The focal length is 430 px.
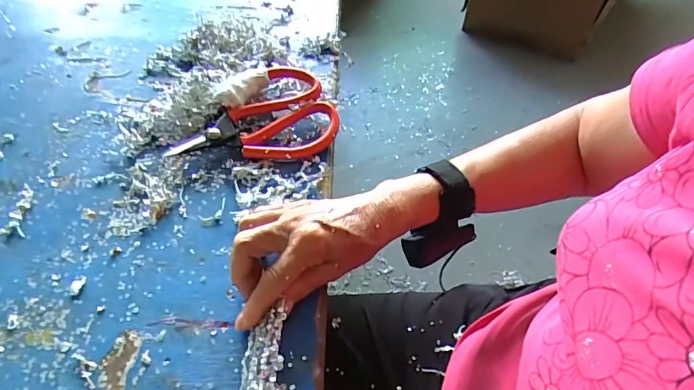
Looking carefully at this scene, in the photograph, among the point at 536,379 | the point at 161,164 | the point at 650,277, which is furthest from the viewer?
the point at 161,164

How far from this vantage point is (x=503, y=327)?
1.295 ft

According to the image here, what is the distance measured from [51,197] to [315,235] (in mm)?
267

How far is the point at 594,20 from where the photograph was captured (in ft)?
5.022

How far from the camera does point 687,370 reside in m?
0.174

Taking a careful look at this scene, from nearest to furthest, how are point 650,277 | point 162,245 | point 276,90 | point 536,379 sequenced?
point 650,277, point 536,379, point 162,245, point 276,90

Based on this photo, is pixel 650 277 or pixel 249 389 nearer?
pixel 650 277

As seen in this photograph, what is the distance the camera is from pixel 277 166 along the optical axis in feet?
1.390

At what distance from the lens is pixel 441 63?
5.413 feet

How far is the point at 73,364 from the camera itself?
1.031 feet

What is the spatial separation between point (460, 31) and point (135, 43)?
1.452 meters

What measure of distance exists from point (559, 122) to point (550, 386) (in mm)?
234

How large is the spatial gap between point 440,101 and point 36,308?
1381 mm

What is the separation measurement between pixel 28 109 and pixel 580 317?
55.9 centimetres

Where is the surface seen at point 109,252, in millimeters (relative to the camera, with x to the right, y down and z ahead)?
(-203, 49, 370)

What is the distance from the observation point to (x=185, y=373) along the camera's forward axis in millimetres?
312

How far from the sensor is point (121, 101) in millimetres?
489

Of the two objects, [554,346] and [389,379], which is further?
[389,379]

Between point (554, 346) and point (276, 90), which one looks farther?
point (276, 90)

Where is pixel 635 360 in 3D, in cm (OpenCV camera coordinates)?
(13.1, 7.5, 19.7)

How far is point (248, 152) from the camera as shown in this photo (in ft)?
1.405

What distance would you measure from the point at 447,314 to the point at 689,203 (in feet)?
1.090

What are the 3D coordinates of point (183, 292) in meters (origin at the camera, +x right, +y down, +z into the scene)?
(-0.132, 0.079, 0.350)
